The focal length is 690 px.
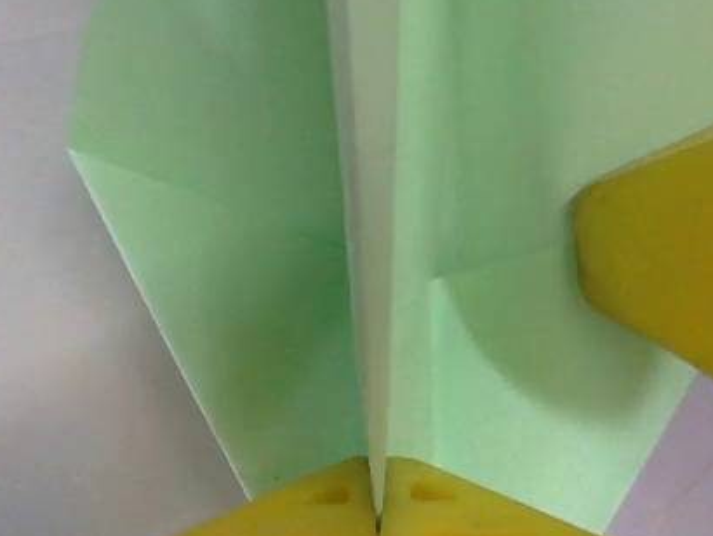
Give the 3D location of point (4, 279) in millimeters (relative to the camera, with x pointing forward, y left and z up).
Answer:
(83, 42, -1)

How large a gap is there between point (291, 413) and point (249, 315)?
0.016 meters

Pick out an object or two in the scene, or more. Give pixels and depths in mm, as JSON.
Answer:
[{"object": "paper", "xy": [508, 84], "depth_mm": 103}]

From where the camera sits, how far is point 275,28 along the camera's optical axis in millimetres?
90

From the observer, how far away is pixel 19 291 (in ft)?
0.276

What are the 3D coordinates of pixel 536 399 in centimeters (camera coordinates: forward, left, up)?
(11.5, -3.0, -2.2)

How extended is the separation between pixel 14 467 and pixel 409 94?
0.236ft

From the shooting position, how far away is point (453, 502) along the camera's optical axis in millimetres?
78

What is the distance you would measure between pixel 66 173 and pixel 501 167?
0.062 m

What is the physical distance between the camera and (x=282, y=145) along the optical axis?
0.093 m

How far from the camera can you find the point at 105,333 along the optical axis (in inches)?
3.52

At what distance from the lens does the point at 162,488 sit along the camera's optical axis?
9.7cm

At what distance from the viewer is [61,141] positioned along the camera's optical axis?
0.083m

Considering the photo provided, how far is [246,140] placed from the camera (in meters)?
0.092

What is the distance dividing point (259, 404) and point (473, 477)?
0.134ft

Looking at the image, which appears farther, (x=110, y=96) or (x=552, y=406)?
(x=552, y=406)

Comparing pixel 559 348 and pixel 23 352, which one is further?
pixel 559 348

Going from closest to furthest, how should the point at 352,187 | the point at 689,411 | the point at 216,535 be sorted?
the point at 216,535 < the point at 352,187 < the point at 689,411
